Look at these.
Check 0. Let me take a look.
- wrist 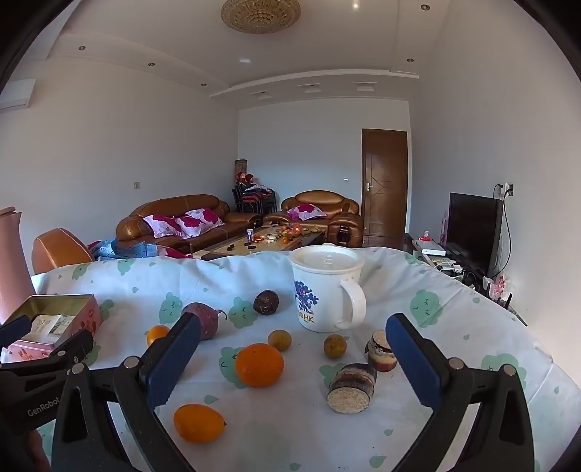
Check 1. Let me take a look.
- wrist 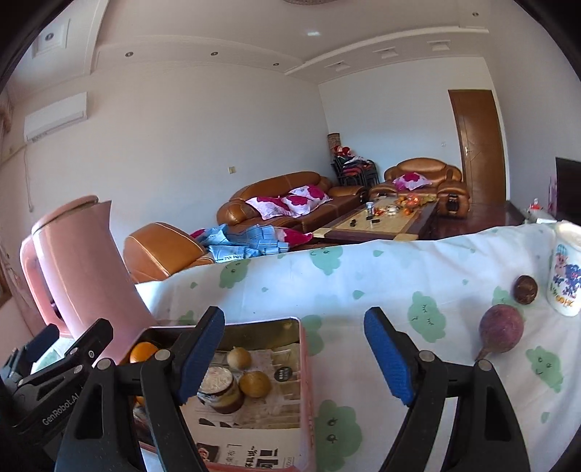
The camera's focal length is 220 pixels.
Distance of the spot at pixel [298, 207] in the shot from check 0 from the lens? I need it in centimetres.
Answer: 363
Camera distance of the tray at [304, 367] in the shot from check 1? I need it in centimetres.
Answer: 15
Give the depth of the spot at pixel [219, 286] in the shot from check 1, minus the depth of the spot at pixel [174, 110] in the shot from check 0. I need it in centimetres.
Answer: -235
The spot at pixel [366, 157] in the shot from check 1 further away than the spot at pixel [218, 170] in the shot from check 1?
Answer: Yes
